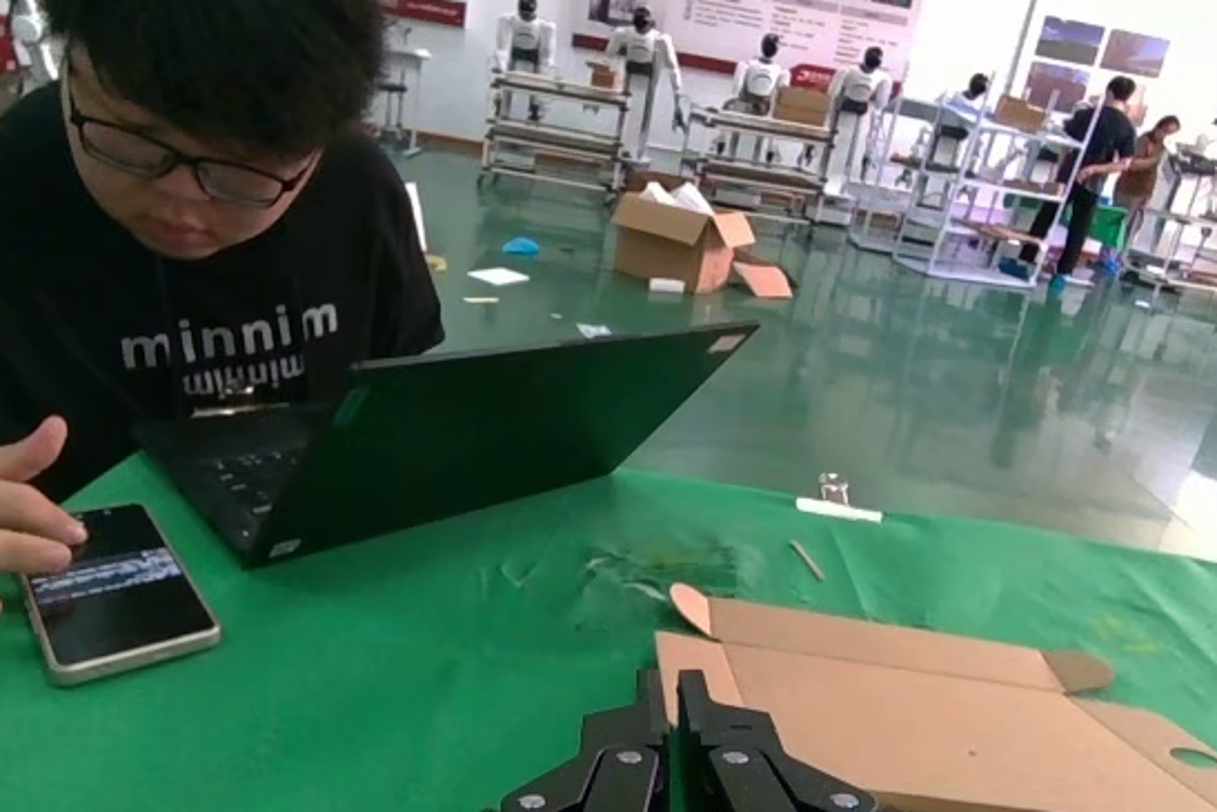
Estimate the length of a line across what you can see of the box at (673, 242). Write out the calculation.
Physical size ≈ 58.7 cm
Opposite edges: (617, 229), (732, 256)
Size in pixels = √((732 - 617)² + (256 - 229)²) = 118 px
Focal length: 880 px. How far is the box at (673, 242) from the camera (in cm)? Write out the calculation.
Distance from the camera = focal length × physical size / size in pixels = 880 × 58.7 / 118 = 437.8 cm
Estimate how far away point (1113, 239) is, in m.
5.769
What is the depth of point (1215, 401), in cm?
408.4
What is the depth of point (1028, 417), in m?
3.487
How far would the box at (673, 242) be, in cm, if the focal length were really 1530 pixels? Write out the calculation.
Distance from the camera = focal length × physical size / size in pixels = 1530 × 58.7 / 118 = 761.1 cm
